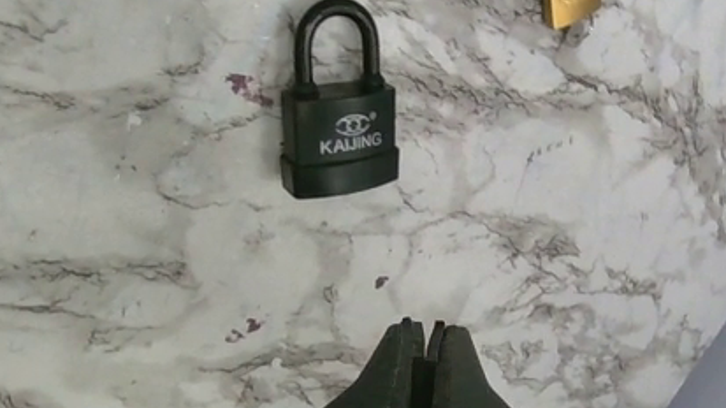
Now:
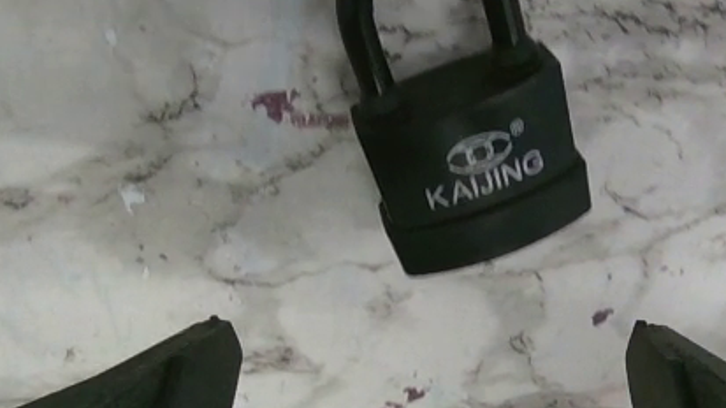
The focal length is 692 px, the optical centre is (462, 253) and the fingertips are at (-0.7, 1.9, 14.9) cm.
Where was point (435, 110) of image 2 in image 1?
[332, 96]
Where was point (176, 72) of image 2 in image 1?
[193, 49]
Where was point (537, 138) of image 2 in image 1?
[380, 125]
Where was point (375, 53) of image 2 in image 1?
[307, 60]
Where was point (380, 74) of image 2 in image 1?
[307, 72]
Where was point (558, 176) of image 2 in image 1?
[387, 150]
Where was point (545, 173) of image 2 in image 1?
[382, 146]
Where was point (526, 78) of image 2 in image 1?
[378, 91]
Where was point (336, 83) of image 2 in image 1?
[273, 79]
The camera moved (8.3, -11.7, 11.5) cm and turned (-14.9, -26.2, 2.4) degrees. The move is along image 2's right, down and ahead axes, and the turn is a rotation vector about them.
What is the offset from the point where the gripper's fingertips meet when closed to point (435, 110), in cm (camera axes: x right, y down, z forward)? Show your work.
Same point in image 1: (332, 96)
Lens distortion: small
Corrected for the turn = (332, 96) rotated by (14.9, 26.2, -2.4) degrees = (648, -119)
Parallax in y = -119 - 110 = -229 px
Pixels from centre = -119 - 253 = -372 px
Depth = (focal length * move down - pixels from centre * move ahead) / parallax = (692 * (-11.7) - (-372) * 11.5) / (-229) = (-8096.4 - (-4278)) / (-229) = -3818.4 / (-229) = 16.7 cm
Right of the camera = (x - centre x) * depth / focal length = (435 - 462) * 16.7 / 692 = -0.7 cm
Down from the camera = (y - centre y) * depth / focal length = (110 - 253) * 16.7 / 692 = -3.5 cm
From the fingertips = (right, down, depth) - fingertips = (-0.7, -3.5, 16.7) - (-0.7, 1.9, 14.9) = (0.0, -5.4, 1.8) cm
Between the fingers? no
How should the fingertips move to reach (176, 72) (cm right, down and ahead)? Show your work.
Same point in image 1: (193, 49)
Lens distortion: small
Corrected for the turn = (193, 49) rotated by (14.9, 26.2, -2.4) degrees = (500, -140)
Parallax in x = 500 - 176 = 324 px
Pixels from centre = 500 - 462 = 38 px
Depth = (focal length * move right - pixels from centre * move ahead) / parallax = (692 * 8.3 - 38 * 11.5) / 324 = (5743.6 - 437) / 324 = 5306.6 / 324 = 16.4 cm
Right of the camera = (x - centre x) * depth / focal length = (176 - 462) * 16.4 / 692 = -6.8 cm
Down from the camera = (y - centre y) * depth / focal length = (72 - 253) * 16.4 / 692 = -4.3 cm
From the fingertips = (right, down, depth) - fingertips = (-6.8, -4.3, 16.4) - (-0.7, 1.9, 14.9) = (-6.1, -6.2, 1.5) cm
Between the fingers? no
